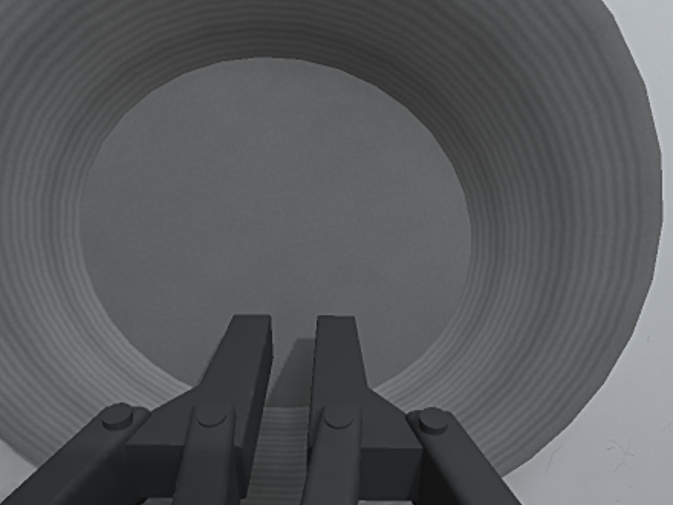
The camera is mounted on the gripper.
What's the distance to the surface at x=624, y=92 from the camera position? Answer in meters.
0.090 m

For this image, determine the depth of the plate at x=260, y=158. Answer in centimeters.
10.8 cm

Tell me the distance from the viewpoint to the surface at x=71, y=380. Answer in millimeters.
126 mm

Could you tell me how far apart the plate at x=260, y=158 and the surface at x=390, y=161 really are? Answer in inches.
1.1 in

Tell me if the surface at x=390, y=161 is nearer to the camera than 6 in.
yes

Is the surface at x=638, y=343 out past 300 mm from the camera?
no

